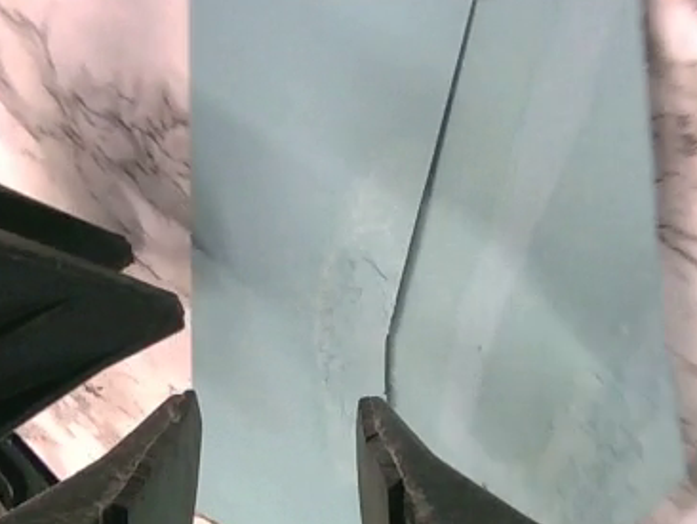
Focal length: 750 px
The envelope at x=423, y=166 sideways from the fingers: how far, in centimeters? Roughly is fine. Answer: 4 centimeters right.
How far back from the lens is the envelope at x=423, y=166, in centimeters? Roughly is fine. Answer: Roughly 20 centimeters.
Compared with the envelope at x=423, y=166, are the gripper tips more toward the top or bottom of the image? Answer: Bottom.
